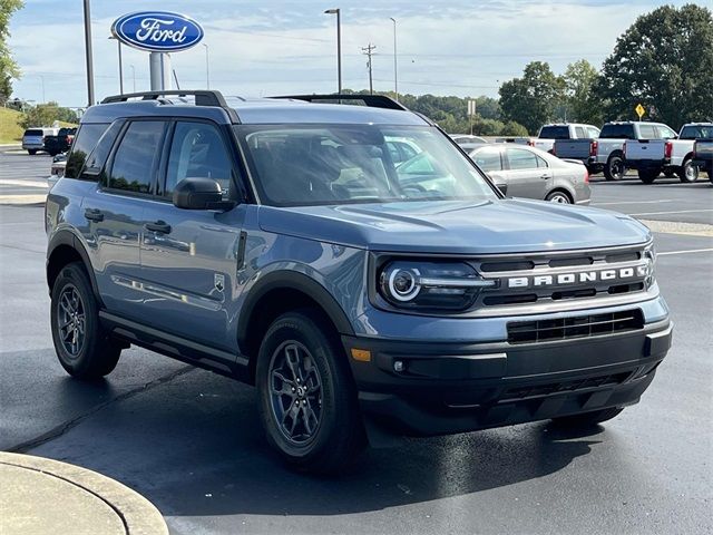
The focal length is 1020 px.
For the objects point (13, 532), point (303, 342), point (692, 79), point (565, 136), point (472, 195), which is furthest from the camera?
point (692, 79)

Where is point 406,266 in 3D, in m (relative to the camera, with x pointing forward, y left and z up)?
(4.64, -0.23, 0.00)

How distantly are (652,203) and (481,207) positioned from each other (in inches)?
790

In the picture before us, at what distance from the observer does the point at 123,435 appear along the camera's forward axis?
5945mm

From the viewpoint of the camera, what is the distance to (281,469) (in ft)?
17.3

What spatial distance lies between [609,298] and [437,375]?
1.05 metres

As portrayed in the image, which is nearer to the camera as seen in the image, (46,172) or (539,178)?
(539,178)

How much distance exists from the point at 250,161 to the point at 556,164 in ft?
42.4

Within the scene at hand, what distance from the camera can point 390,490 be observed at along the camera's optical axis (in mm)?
4953

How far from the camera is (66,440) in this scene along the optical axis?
5.83m

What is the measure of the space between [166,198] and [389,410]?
2.36 metres

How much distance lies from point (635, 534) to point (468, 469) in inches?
41.8

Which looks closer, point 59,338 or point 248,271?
point 248,271

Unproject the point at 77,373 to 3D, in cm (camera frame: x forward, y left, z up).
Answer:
(727, 198, -76)

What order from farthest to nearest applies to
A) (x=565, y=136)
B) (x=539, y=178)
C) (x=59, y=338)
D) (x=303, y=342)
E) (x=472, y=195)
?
(x=565, y=136)
(x=539, y=178)
(x=59, y=338)
(x=472, y=195)
(x=303, y=342)

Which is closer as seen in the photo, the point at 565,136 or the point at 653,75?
the point at 565,136

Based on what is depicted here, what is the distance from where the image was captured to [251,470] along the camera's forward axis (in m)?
5.25

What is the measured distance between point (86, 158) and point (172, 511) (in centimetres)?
353

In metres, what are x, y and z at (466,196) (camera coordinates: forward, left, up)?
(6.13, -0.66, 0.42)

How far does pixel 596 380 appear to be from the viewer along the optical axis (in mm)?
4969

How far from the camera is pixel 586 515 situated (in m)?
4.61

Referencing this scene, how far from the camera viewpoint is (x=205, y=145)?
6.09 meters

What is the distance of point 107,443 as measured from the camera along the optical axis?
5781 millimetres
